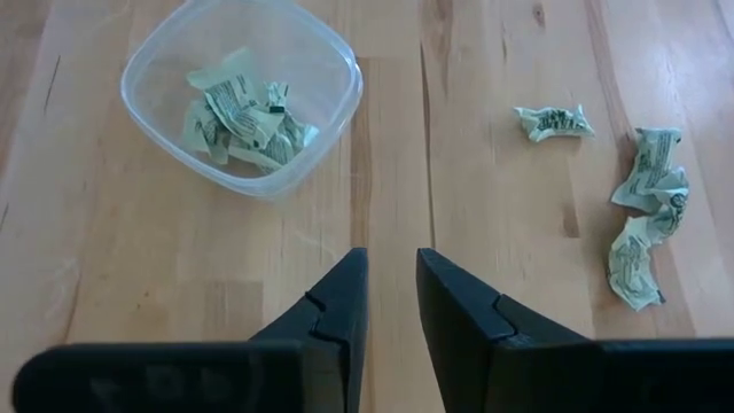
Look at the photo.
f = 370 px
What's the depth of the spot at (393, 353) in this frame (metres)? About 0.183 m
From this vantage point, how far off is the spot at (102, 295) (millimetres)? About 177 mm
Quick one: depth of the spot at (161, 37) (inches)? About 6.0 in
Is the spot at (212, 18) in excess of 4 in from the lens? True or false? True
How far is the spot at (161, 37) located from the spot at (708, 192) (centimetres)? About 30.8 cm
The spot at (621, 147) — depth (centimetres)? About 22.7 cm
